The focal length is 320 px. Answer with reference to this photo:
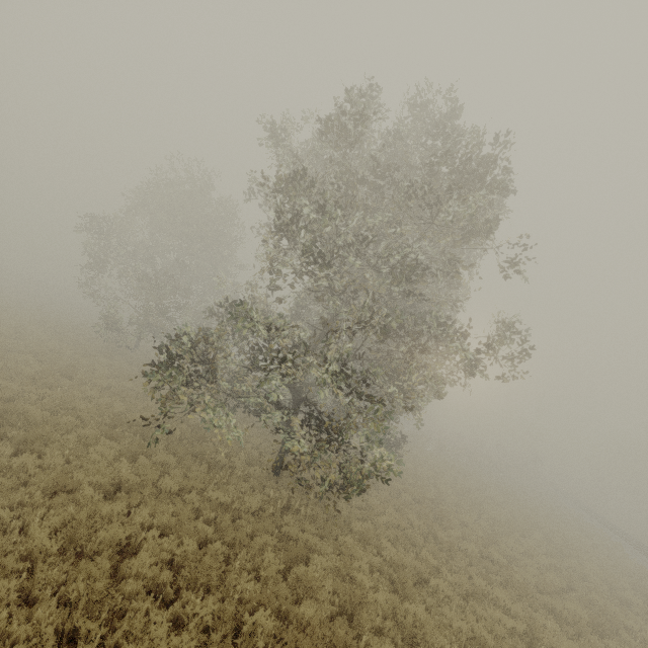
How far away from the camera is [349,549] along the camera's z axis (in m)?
9.68

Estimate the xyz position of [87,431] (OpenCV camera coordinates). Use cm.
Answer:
(-766, 349, 1050)

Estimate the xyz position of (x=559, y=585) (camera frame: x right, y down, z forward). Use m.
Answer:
(9.57, 10.64, 13.17)

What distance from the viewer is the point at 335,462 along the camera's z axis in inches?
382

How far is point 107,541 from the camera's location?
21.6ft

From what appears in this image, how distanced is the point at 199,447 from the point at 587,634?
14.2m

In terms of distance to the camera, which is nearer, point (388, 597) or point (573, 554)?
point (388, 597)

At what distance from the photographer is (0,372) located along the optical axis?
13.3 m

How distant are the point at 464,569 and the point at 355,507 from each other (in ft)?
14.4

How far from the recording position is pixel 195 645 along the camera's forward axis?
17.7 feet

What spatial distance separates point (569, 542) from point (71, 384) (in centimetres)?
3004

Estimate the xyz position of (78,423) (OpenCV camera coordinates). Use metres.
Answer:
(-8.40, 3.41, 11.08)

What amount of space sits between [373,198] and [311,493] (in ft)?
37.9

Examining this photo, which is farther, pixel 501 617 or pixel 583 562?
pixel 583 562

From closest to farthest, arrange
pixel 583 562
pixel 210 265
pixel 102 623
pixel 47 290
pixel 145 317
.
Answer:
pixel 102 623 → pixel 583 562 → pixel 145 317 → pixel 210 265 → pixel 47 290

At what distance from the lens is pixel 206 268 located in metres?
30.0

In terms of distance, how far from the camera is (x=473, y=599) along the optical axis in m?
9.84

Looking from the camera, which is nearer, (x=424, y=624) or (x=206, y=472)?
(x=424, y=624)

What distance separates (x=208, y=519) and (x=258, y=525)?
1408mm

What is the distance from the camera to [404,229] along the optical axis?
9203mm

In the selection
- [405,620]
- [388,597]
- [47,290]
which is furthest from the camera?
[47,290]

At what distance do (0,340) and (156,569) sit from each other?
1664 centimetres
